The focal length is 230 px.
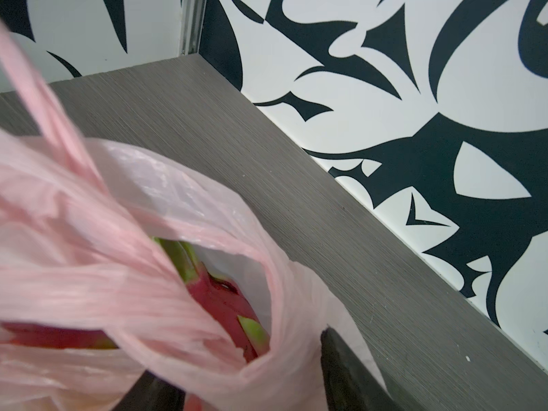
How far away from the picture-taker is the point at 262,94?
0.504m

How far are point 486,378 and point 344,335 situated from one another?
0.375m

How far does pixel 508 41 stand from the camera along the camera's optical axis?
30.8 centimetres

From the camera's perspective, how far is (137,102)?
35.4 cm

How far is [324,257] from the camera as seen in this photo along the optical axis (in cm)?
35.8

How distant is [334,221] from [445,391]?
26.0 centimetres

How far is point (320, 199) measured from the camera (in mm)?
422

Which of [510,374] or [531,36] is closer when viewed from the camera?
[531,36]

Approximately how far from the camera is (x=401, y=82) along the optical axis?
37.8 centimetres

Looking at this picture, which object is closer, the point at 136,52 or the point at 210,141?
the point at 210,141

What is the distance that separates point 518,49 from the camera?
0.307 meters

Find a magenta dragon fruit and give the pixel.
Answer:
(221, 299)

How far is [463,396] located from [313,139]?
44.8cm

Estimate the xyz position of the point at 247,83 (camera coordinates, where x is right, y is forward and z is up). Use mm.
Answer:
(-61, 509, 252)

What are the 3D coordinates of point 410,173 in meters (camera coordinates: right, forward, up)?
(0.243, 0.433, 0.053)

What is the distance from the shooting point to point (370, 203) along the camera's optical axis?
1.631 feet

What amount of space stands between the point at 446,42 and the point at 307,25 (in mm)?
208

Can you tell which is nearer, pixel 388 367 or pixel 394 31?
pixel 388 367
